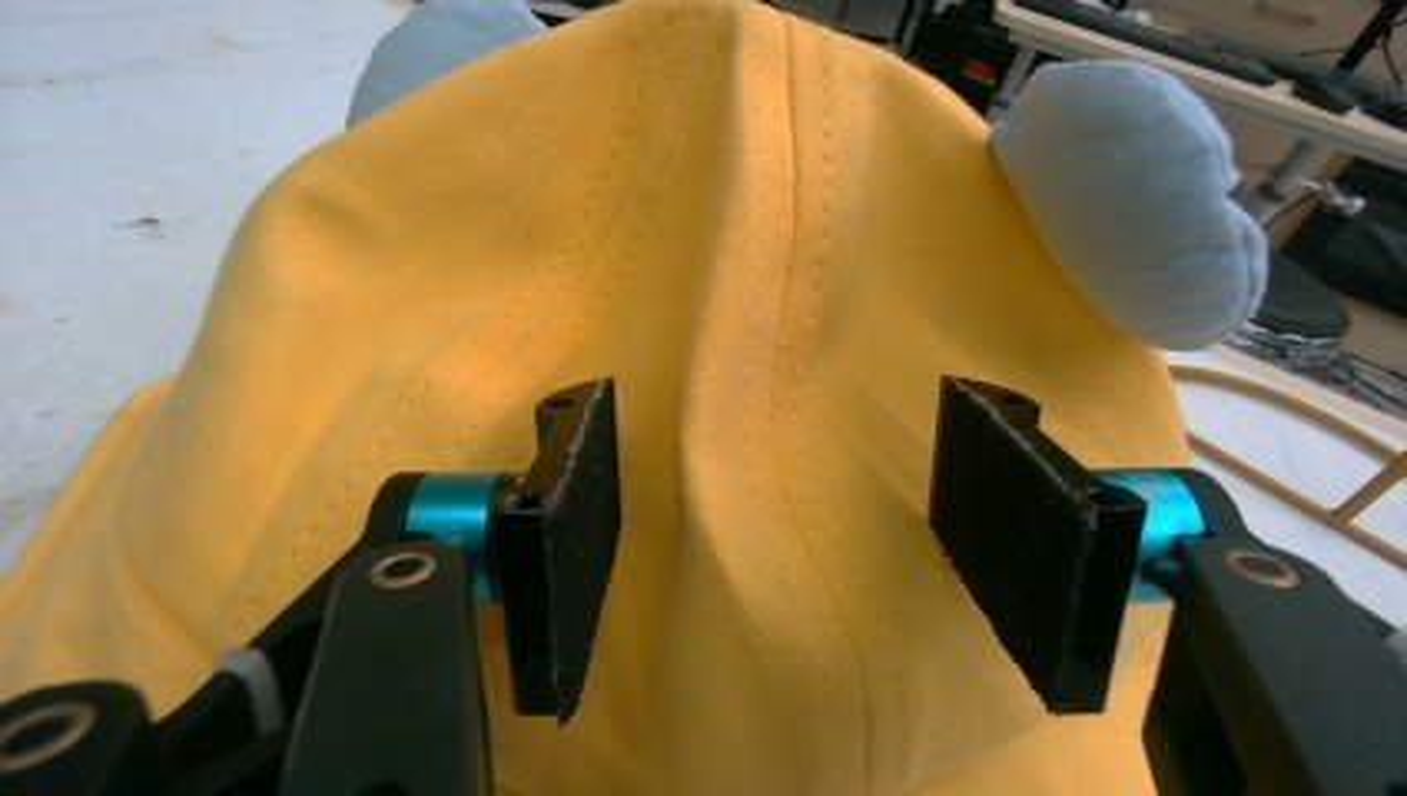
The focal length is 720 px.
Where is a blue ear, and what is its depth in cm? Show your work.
Location: (1110, 140)
Edge pixels: (1061, 64), (1223, 335)
Size in pixels = sqrt((1223 - 1061)**2 + (335 - 64)**2) = 316 px
Real size ~ 4.2 cm
Distance = focal length * real size / size in pixels = 720 * 4.2 / 316 = 9.6 cm
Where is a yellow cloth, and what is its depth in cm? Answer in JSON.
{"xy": [658, 164], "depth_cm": 9.9}
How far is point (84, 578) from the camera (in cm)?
12.6
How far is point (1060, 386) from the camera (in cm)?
10.1
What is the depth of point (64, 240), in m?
0.21
